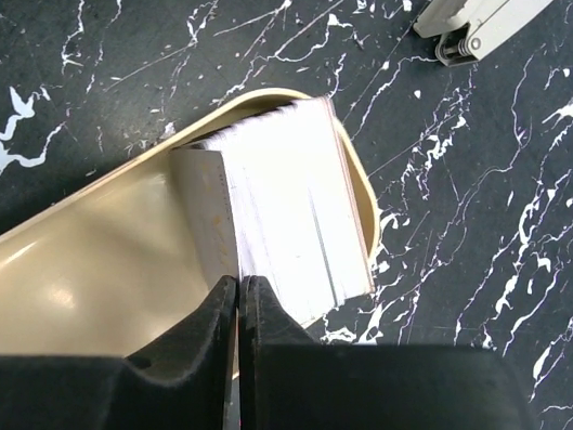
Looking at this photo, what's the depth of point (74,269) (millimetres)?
184 millimetres
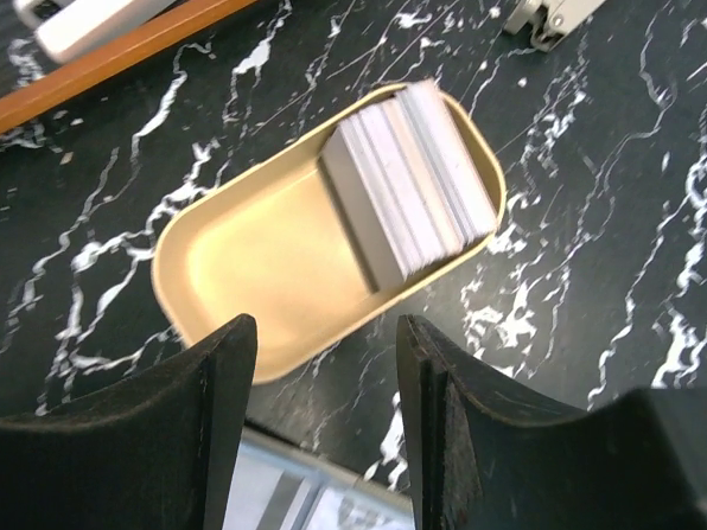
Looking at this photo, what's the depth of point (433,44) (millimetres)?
295 millimetres
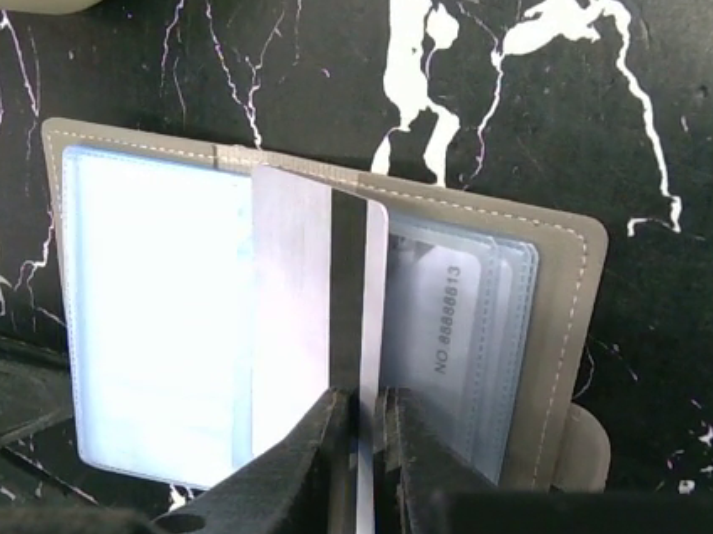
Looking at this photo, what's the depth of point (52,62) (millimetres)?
211 millimetres
